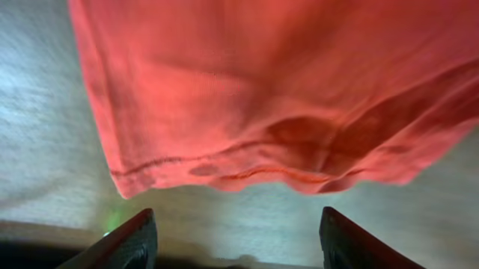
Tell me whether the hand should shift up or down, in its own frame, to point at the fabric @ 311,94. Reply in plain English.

To aim directly at the fabric @ 311,94, the end effector must shift, in its own frame, up.

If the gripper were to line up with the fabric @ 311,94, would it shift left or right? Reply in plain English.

Horizontally, the fabric @ 311,94 is offset from the gripper to the right.

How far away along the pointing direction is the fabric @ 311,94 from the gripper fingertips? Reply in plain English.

Only counting the approach direction, the fabric @ 311,94 is forward of the fingertip plane by 4.2 cm.

